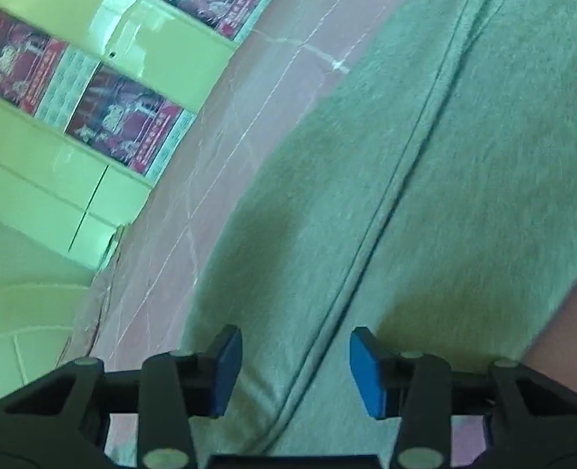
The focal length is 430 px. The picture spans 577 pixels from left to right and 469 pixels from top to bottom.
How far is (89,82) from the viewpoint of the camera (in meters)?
1.707

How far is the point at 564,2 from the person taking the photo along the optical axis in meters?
0.138

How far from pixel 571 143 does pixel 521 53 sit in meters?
0.059

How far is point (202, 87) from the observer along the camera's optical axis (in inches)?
71.94

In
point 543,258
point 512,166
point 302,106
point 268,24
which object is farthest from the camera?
point 268,24

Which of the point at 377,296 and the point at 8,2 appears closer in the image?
the point at 377,296

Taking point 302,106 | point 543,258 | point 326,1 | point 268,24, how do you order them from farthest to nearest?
point 268,24 > point 326,1 > point 302,106 > point 543,258

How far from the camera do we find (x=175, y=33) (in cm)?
169.6

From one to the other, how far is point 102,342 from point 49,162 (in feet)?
4.321

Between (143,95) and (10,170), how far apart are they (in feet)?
2.545

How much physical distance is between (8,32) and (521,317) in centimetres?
214.7

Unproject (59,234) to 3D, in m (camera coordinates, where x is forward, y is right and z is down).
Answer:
(1.993, -1.167, -0.003)

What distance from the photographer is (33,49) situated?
5.165ft

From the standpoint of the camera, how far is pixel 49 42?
5.184 ft

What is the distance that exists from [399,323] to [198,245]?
0.434m

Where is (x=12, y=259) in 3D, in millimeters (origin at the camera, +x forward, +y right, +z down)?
(1743, -1301, 117)

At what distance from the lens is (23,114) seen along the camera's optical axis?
1.695 m

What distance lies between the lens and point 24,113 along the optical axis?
5.554 feet

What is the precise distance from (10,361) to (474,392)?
1.660m

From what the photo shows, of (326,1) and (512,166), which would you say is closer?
(512,166)

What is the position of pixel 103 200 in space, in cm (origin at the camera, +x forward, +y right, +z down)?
(196.8, -89.8, -16.5)

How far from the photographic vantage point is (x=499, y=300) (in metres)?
0.121
